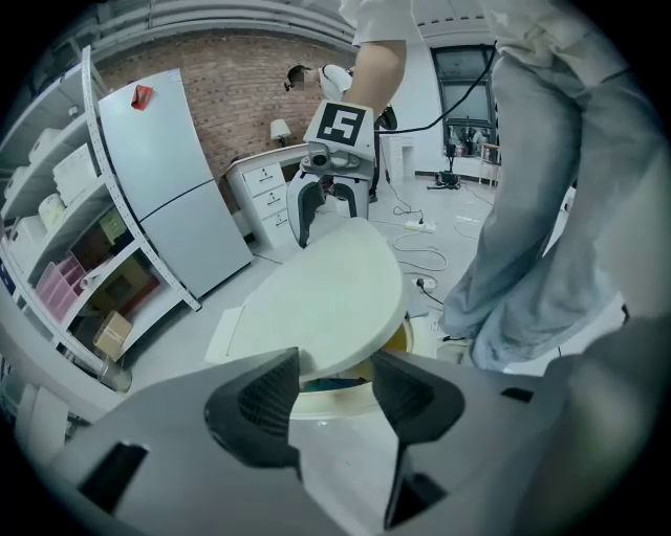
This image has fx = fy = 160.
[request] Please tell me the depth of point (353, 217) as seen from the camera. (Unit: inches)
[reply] about 8.5 inches
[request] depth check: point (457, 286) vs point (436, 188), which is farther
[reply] point (436, 188)
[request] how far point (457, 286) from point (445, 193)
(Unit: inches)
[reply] about 70.0 inches
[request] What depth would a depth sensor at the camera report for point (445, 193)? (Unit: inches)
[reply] about 61.3 inches
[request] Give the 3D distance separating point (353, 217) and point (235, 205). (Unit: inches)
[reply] about 66.1 inches
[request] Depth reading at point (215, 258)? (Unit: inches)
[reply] about 37.1 inches
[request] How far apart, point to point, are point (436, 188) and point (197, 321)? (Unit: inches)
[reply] about 107.5 inches
